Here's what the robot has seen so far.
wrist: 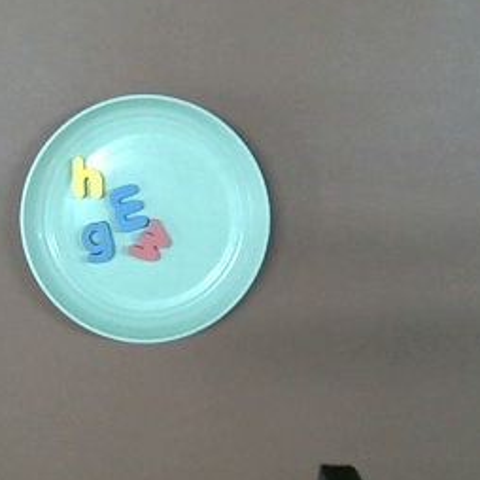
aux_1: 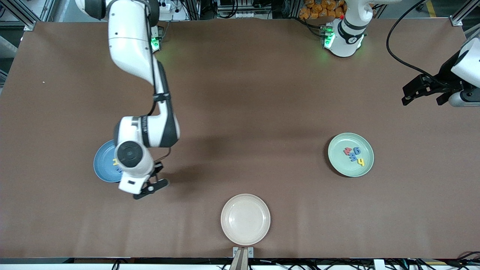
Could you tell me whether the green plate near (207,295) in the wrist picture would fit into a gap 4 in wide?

No.

